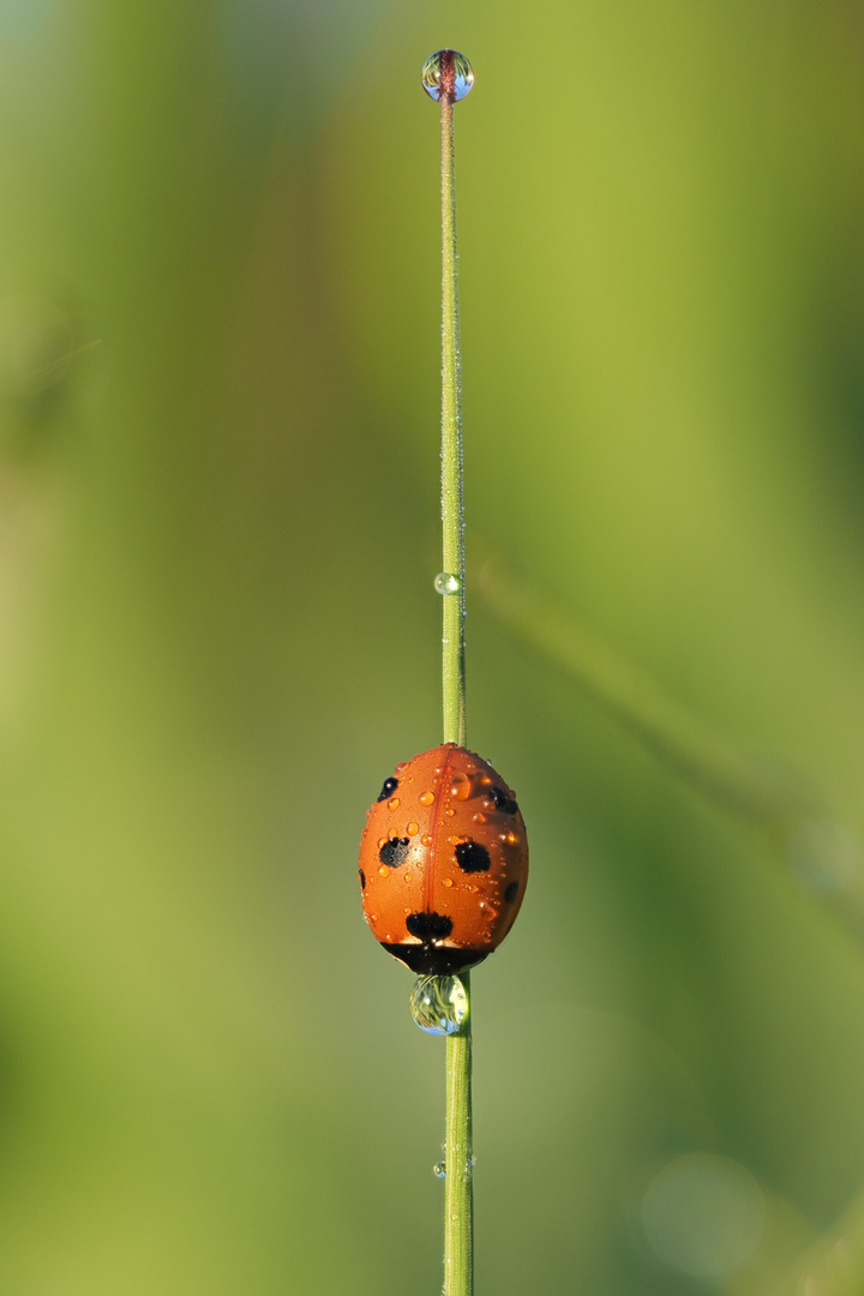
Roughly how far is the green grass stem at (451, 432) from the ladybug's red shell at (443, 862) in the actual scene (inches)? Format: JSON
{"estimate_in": 0.5}

